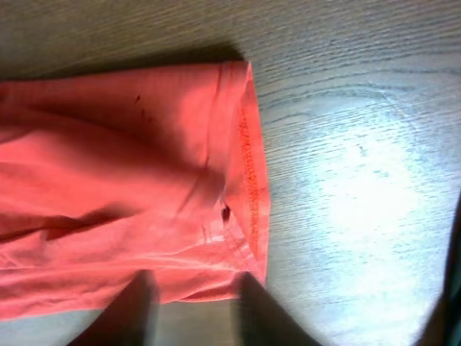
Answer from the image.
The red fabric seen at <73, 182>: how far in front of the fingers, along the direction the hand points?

Approximately 11.0 centimeters

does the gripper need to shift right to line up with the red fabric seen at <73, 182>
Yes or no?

No

